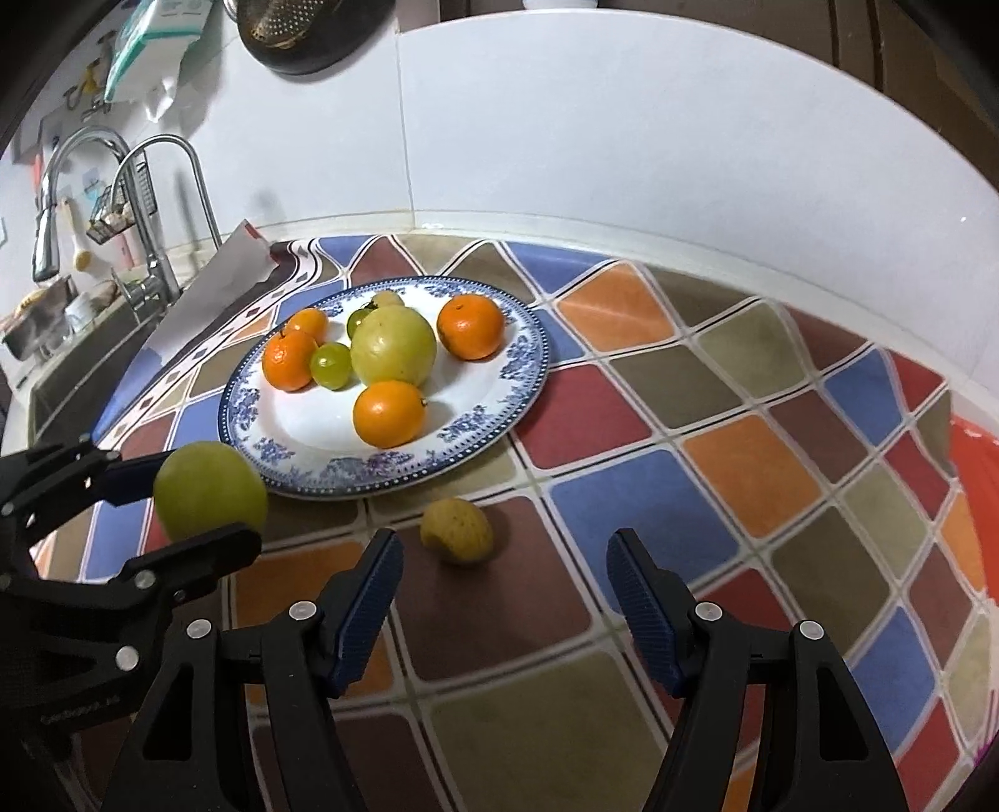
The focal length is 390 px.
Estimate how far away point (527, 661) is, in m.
0.120
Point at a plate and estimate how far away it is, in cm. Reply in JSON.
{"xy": [517, 349], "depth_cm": 23.0}
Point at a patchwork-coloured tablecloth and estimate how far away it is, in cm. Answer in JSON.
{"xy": [717, 450], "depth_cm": 18.4}
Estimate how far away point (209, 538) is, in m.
0.094
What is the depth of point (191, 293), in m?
0.295
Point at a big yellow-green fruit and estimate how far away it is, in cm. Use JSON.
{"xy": [393, 347], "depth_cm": 18.8}
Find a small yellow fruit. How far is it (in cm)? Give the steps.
Position in the image: (455, 531)
Opposite edges: (420, 519), (496, 544)
Size in pixels = √((496 - 420)² + (544 - 519)²) = 80 px
Actual size ≈ 3.0 cm
Depth = focal length · actual size / size in pixels = 390 · 3.0 / 80 = 14.6 cm
